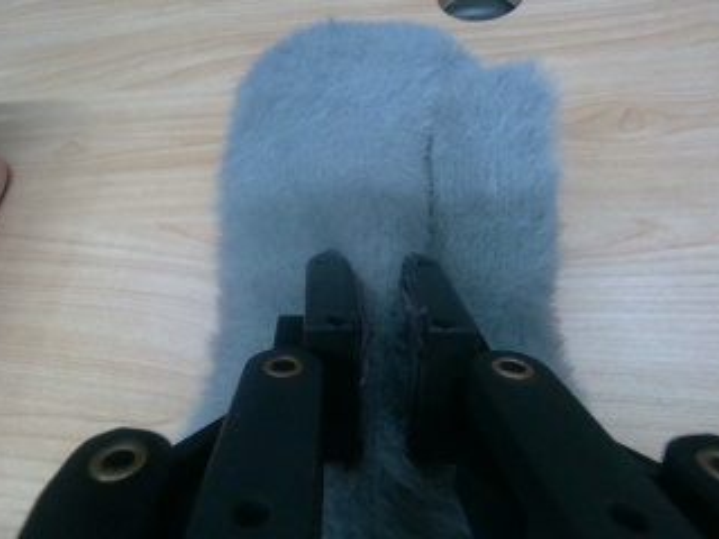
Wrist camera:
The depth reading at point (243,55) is 29.9cm.
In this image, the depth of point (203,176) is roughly 25.6cm.
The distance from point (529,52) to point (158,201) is 21.4cm.
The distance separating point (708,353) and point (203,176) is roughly 23.5cm.
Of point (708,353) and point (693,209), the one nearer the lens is point (708,353).
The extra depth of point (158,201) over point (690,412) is 7.3cm.
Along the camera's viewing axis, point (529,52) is 27.0cm out.
